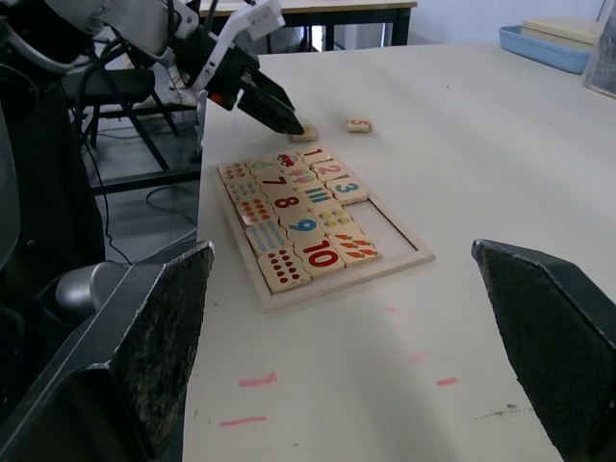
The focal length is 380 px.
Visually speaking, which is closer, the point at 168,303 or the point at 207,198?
the point at 168,303

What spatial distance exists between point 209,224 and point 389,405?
198 millimetres

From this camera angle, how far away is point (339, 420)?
18.0 cm

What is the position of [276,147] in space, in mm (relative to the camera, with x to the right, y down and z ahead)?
(-36, -91, 416)

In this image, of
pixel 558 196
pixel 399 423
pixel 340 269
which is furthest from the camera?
pixel 558 196

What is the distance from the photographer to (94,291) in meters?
0.390

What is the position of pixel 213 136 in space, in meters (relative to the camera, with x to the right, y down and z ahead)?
(-0.115, -0.113, 0.448)

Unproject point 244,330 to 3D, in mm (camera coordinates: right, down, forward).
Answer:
(-39, 61, 225)

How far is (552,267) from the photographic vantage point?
71 mm

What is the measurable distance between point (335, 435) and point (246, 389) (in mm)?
51

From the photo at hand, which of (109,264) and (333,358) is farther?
(109,264)

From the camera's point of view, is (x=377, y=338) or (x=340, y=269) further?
(x=340, y=269)

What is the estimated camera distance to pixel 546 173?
13.86 inches

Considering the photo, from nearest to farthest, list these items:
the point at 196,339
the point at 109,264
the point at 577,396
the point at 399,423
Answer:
1. the point at 577,396
2. the point at 196,339
3. the point at 399,423
4. the point at 109,264

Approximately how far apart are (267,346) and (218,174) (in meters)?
0.209

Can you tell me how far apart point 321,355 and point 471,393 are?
79mm

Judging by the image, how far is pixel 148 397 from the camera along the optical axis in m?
0.063

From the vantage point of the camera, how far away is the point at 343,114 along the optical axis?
1.602 feet

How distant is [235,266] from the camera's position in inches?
10.58

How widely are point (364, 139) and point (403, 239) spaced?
0.594 ft

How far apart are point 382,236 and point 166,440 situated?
0.774ft

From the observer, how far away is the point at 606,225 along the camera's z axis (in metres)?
0.287

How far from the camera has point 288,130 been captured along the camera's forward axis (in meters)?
0.417
